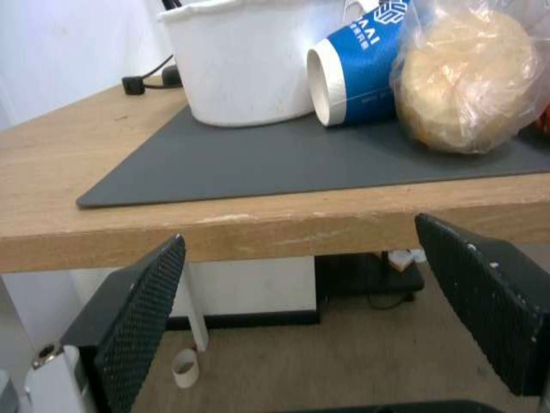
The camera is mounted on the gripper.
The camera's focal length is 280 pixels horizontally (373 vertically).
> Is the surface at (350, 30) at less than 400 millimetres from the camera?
Yep.
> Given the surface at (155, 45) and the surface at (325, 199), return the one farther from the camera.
The surface at (155, 45).
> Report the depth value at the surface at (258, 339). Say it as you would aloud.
One thousand fifty-seven millimetres.
